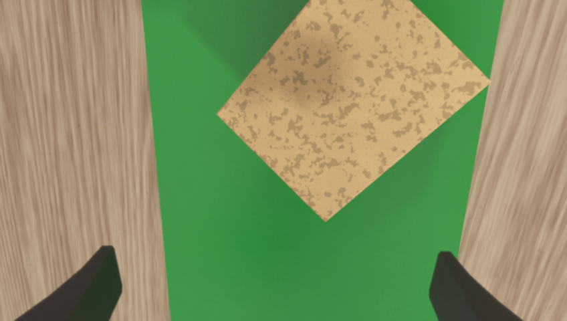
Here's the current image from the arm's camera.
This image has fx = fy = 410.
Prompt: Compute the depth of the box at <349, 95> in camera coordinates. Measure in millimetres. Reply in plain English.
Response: Seen from the camera, the box at <349, 95> lies at a depth of 160 mm.

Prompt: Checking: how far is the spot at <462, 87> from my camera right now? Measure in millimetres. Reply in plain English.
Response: In this image, the depth of the spot at <462, 87> is roughly 146 mm.

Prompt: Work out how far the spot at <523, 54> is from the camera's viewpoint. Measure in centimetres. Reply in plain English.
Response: In camera coordinates, the spot at <523, 54> has a depth of 22.0 cm.

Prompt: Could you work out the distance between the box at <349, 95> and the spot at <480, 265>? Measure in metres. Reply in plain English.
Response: The spot at <480, 265> lies at a distance from the box at <349, 95> of about 0.173 m.

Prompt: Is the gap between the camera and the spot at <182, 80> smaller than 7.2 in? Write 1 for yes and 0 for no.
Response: 0

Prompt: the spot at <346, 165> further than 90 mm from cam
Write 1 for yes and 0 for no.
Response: 1

